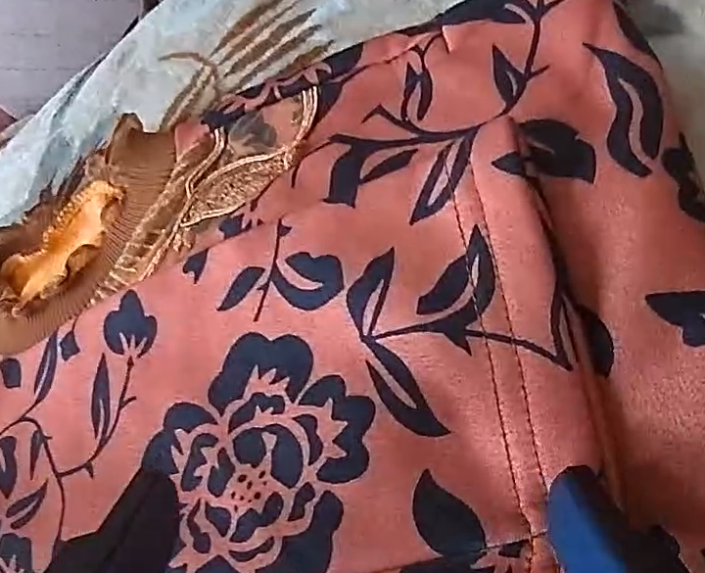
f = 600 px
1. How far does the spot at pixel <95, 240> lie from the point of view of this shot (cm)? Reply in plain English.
Measured from the camera, the spot at pixel <95, 240> is 25.7 cm away.
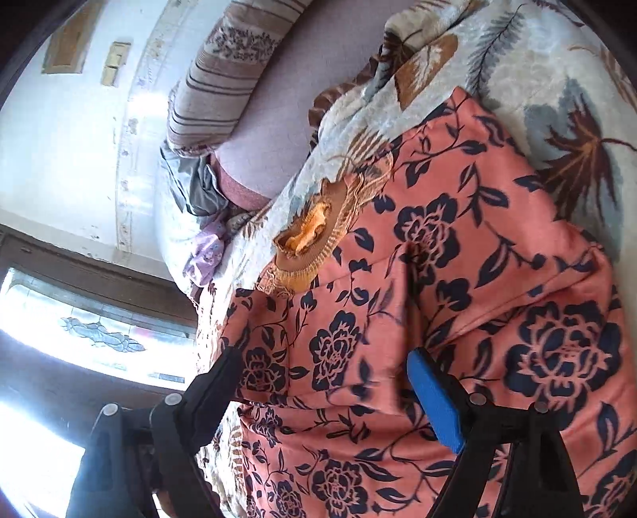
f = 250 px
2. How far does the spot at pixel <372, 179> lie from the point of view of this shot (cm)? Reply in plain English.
Measured from the camera, the spot at pixel <372, 179> is 24.4 cm away.
